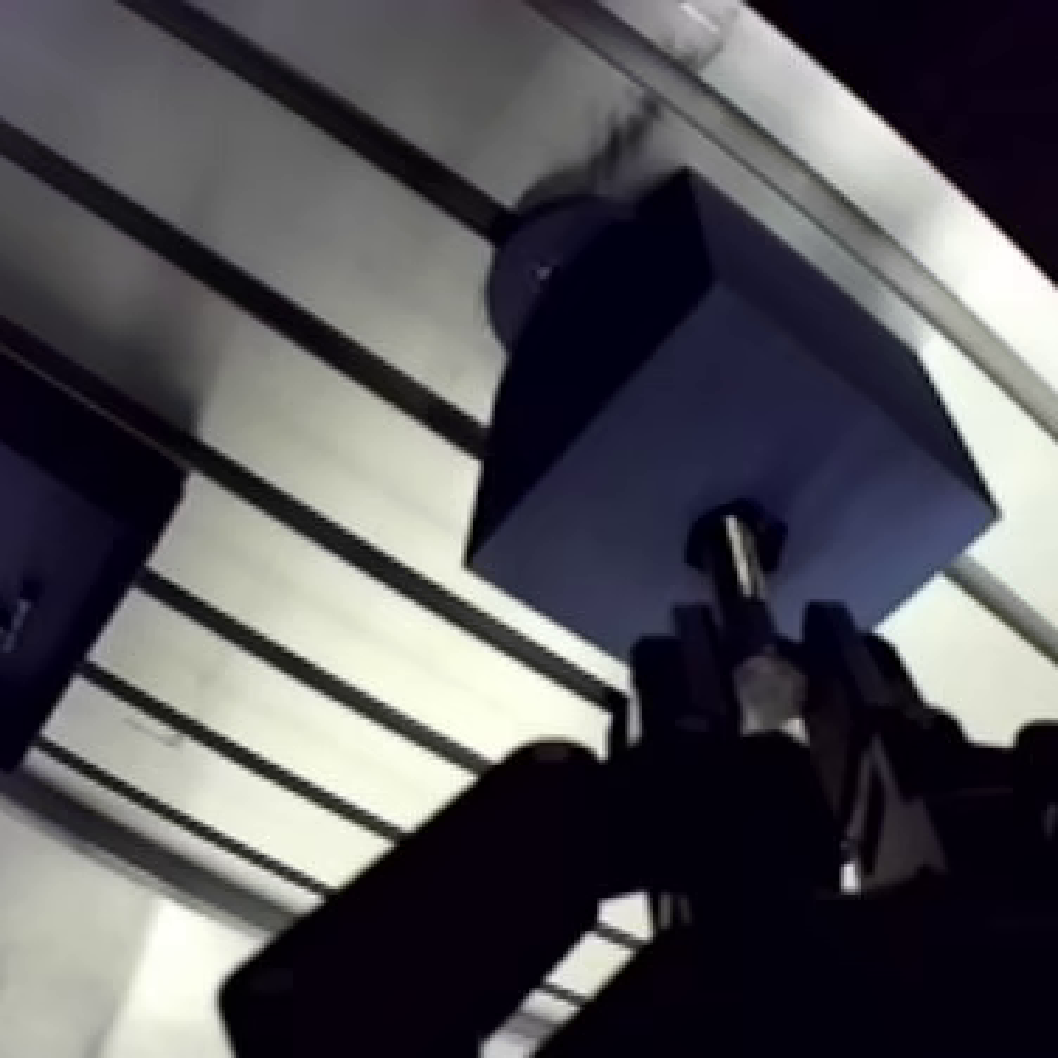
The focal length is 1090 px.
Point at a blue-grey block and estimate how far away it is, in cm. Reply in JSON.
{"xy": [710, 384], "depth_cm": 18.2}
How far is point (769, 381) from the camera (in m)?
0.181
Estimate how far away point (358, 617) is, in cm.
30.8
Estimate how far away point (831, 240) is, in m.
0.238
